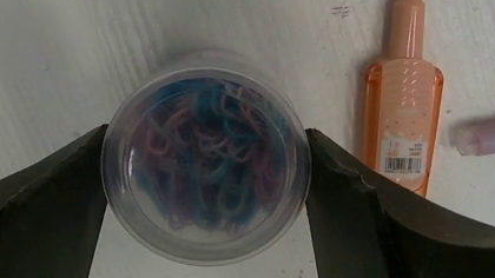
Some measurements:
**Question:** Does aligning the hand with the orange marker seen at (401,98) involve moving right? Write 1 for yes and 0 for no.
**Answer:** 1

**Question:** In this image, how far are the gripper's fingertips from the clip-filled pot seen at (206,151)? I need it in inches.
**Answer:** 0.5

